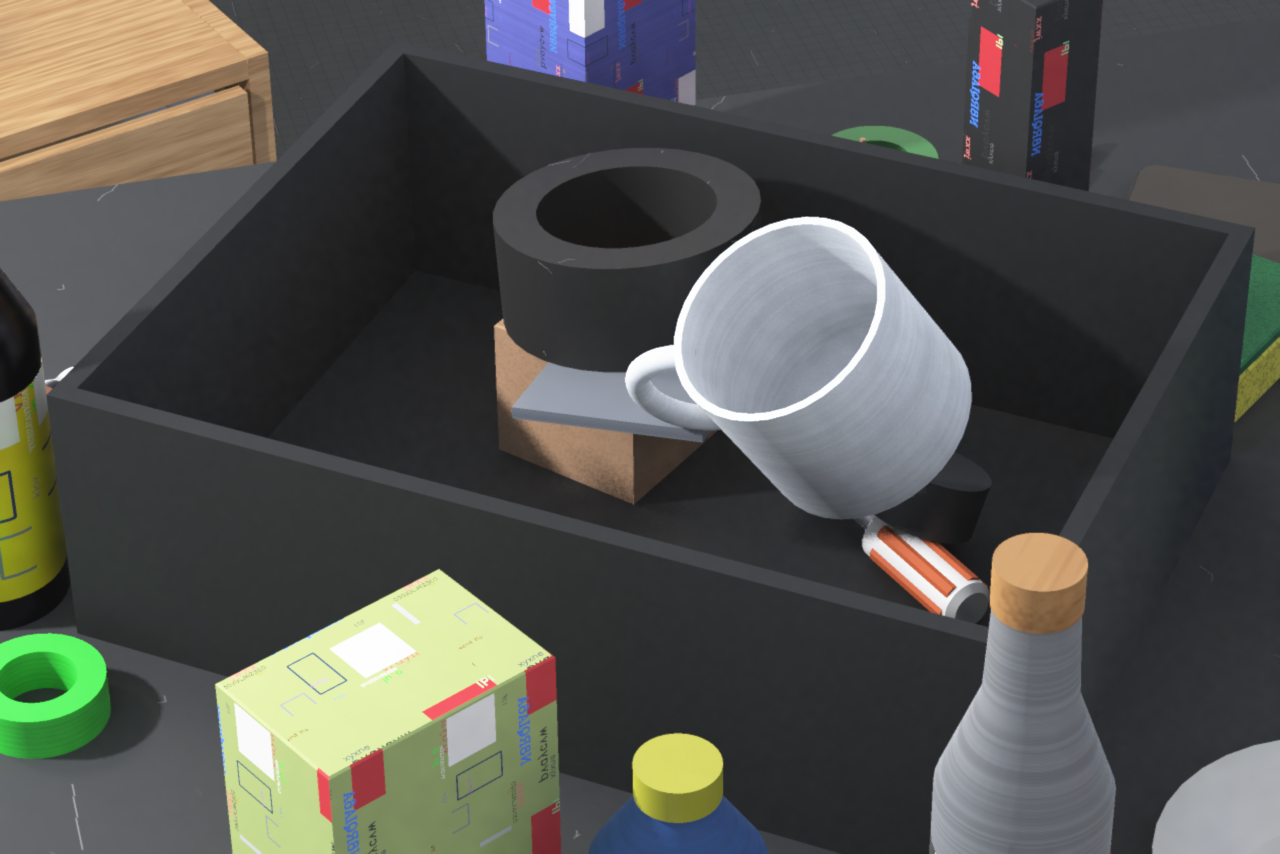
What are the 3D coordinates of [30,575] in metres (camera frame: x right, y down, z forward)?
(-0.249, 0.061, 1.467)

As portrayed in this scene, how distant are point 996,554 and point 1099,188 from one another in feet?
2.086

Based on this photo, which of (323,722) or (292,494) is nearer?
(323,722)

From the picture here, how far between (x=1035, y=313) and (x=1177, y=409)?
136 millimetres

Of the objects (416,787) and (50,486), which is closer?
(416,787)

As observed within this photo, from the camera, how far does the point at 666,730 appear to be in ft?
4.477

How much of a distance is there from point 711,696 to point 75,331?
1.455 feet

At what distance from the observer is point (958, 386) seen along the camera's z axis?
1.387m

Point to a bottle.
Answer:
(1028,721)

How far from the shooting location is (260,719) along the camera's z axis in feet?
3.881

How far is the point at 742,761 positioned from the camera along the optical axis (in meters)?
1.357

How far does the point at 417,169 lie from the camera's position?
1.650 meters

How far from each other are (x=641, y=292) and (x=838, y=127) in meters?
0.359

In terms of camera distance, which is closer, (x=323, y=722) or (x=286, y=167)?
(x=323, y=722)

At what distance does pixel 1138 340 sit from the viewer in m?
1.537

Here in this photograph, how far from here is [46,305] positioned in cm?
166.9

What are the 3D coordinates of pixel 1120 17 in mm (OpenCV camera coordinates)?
(465, -397, 3483)

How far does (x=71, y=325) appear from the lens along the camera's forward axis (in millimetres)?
1655
